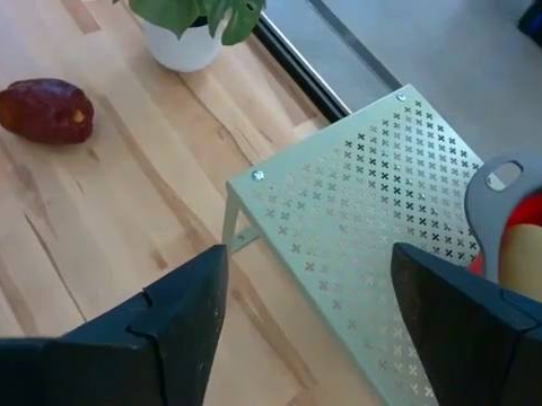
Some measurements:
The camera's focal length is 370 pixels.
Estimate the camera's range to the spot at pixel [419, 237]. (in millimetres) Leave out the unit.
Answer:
285
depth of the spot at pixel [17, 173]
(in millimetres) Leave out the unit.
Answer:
381
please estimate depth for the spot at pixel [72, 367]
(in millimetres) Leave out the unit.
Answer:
42
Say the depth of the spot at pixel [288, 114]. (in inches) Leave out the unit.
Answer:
19.1
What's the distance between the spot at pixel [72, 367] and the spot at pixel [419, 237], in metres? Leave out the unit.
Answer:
0.281
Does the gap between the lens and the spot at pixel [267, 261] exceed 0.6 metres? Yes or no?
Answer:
no
